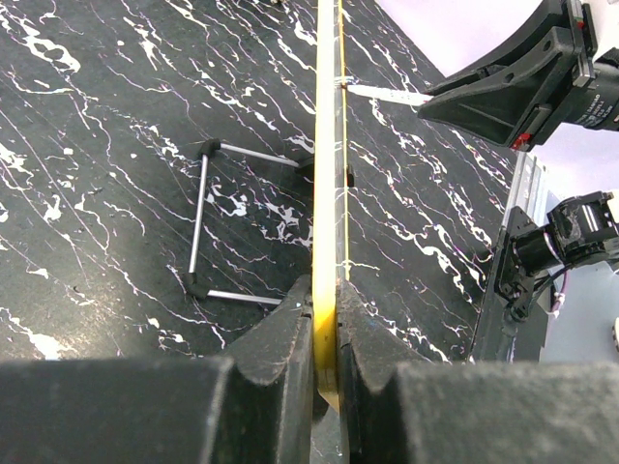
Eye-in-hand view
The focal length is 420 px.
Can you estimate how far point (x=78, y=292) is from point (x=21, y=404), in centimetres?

30.7 centimetres

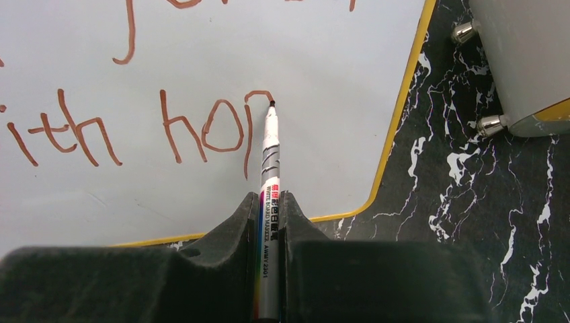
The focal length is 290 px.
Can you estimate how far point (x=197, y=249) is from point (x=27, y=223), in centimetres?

22.5 centimetres

